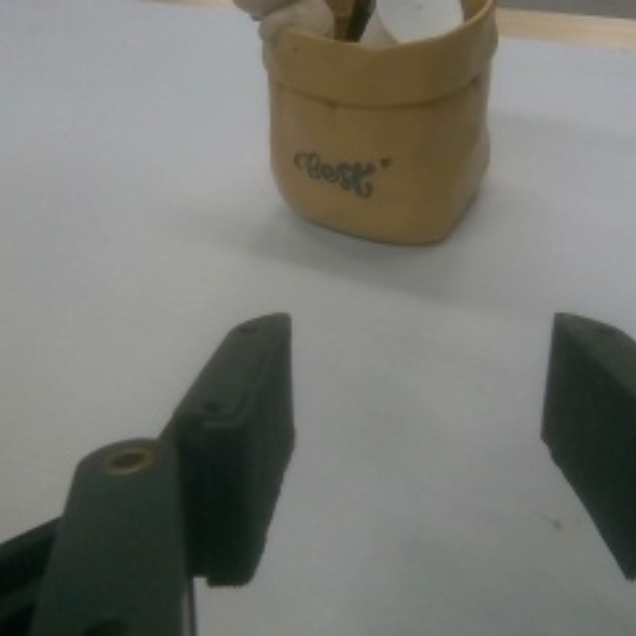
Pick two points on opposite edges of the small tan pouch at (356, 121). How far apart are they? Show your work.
Actual size ≈ 7.5 cm
Endpoints: (271, 121), (486, 121)
Size in the image = 486 − 271 = 215 px
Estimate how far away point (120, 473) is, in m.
0.064
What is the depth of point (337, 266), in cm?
21.8
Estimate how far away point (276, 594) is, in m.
0.139
